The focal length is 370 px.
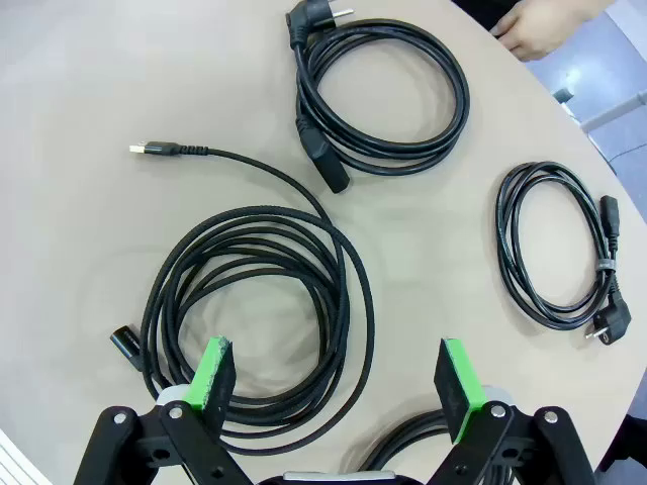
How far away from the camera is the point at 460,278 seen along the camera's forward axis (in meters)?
0.28

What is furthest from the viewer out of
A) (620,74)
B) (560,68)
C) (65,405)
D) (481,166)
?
(620,74)

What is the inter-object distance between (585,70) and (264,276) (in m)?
2.29

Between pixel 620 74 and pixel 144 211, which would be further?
pixel 620 74

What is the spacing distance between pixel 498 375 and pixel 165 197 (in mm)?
297

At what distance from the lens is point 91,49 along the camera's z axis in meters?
0.24

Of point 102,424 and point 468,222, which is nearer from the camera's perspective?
point 102,424

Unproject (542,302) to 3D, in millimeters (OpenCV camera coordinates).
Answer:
(184, 44, 273)

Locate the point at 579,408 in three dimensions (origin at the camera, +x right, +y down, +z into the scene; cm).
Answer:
(26.0, 16.2, 28.7)

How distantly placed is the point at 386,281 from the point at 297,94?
0.513 ft

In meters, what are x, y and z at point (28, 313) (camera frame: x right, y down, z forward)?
(-0.226, 0.048, 0.210)

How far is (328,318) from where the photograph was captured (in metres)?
0.25

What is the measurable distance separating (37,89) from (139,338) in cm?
23.9

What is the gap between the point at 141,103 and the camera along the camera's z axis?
0.802ft

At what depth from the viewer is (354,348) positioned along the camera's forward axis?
25.3cm

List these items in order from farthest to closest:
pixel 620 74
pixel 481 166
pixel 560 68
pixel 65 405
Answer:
1. pixel 620 74
2. pixel 560 68
3. pixel 481 166
4. pixel 65 405

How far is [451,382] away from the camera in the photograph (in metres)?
0.13

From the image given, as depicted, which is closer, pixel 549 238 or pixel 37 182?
pixel 37 182

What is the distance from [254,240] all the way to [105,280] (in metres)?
0.11

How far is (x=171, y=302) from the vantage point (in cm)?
21.7

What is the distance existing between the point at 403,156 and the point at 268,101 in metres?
0.11

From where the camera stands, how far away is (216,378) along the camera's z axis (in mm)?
122

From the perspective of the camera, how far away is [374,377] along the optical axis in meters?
0.25
